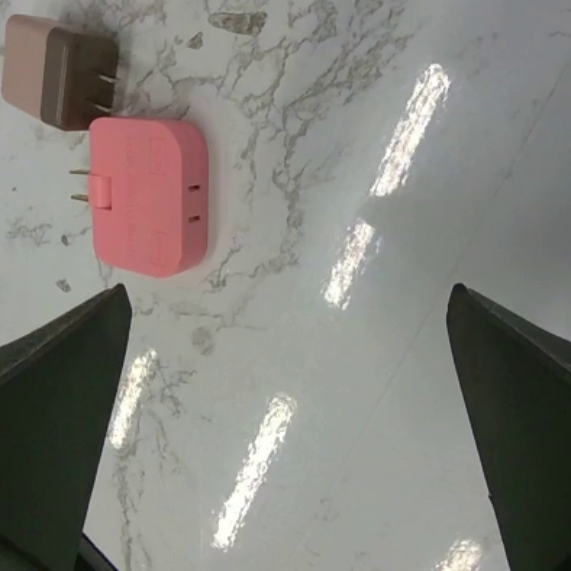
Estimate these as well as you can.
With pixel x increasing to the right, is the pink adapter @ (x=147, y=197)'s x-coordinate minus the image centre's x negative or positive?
negative
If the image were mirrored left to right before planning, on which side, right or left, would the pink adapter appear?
right
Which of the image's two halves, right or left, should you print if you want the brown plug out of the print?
right
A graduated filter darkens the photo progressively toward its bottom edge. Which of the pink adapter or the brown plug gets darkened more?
the pink adapter
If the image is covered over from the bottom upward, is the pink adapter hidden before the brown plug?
yes
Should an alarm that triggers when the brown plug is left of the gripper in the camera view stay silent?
no
